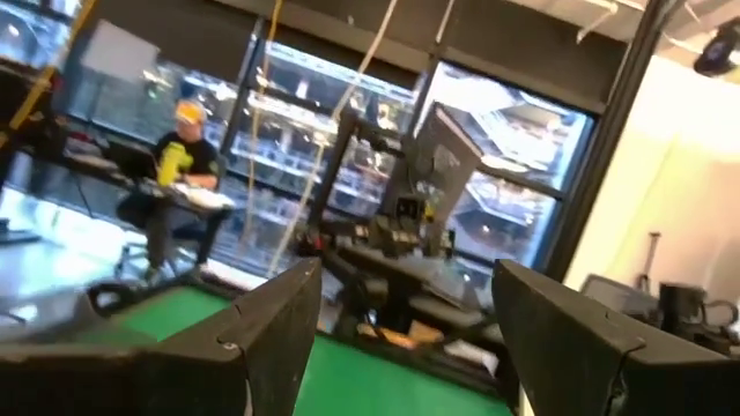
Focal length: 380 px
Guess how far the spot at <97, 267> is from the lens. A rough figure will do.
Answer:
2.6 m.
Distance between the spot at <97, 267> and the spot at <651, 215> please
A rough figure will do.
Answer:
4.2 m.
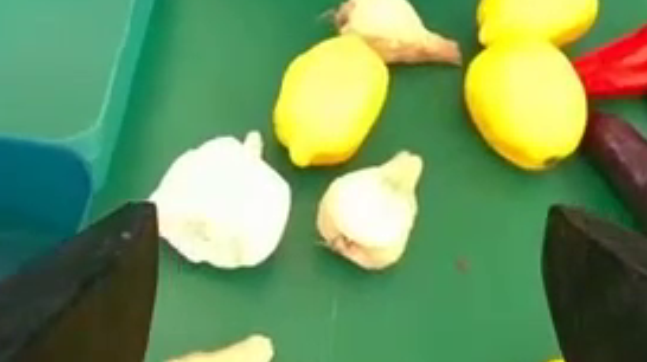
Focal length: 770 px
Guess how far the spot at <332, 311> is from the lens. A rough figure will do.
Answer:
0.3 m.
Distance between the spot at <273, 259> and the spot at <423, 133> please
A rough figure will do.
Answer:
0.1 m.
